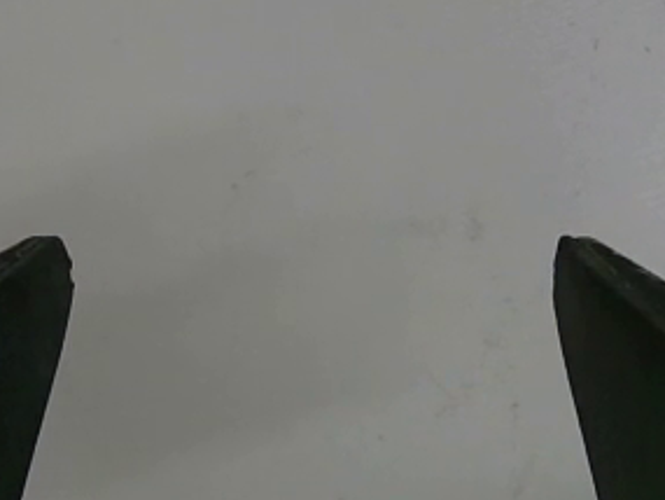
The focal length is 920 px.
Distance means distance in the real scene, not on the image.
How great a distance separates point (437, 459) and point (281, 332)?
88mm

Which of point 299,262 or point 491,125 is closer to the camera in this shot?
point 491,125

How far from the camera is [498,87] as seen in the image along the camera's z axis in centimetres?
34.2

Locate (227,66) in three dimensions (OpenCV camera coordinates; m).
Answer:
(-0.040, -0.070, 0.344)

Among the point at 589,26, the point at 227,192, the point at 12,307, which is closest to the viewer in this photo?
the point at 12,307

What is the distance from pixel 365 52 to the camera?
0.339m

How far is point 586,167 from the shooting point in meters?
0.352

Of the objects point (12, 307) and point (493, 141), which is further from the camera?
point (493, 141)

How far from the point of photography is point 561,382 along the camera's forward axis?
385 millimetres

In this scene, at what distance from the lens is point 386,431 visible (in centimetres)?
39.6

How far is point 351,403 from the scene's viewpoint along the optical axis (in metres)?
0.392

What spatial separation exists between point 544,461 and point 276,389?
0.118 meters

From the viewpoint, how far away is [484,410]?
391 millimetres

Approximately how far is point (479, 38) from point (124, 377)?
20.2 centimetres

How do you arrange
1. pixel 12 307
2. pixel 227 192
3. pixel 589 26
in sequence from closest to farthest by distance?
1. pixel 12 307
2. pixel 589 26
3. pixel 227 192

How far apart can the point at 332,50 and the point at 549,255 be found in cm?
11.9

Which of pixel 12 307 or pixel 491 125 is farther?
pixel 491 125

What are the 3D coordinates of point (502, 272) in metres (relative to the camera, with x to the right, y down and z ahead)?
(0.068, 0.008, 0.368)

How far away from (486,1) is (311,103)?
76 millimetres

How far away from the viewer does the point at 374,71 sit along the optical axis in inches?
13.45

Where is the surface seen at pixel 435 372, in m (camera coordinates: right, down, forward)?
(0.043, 0.050, 0.385)

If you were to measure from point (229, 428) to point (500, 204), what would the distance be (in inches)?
5.89

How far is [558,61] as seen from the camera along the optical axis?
337 mm
